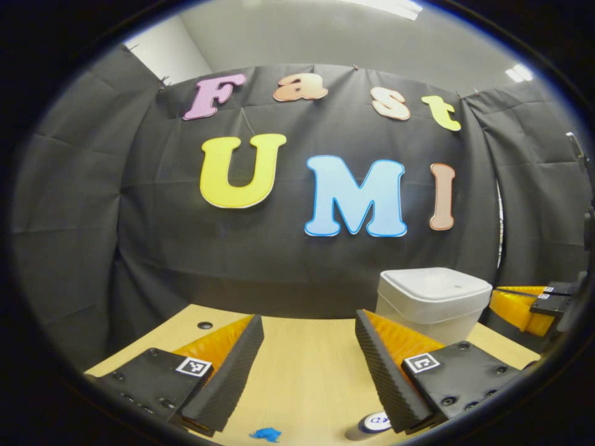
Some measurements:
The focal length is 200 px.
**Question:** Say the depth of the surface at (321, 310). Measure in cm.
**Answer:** 69.9 cm

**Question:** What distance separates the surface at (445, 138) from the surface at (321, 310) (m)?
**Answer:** 1.089 m

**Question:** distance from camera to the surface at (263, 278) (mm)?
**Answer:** 705 mm

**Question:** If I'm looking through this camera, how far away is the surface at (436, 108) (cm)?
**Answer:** 70.8 cm

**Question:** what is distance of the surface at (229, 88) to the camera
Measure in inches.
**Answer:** 29.3 in

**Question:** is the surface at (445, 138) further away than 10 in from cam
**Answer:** yes

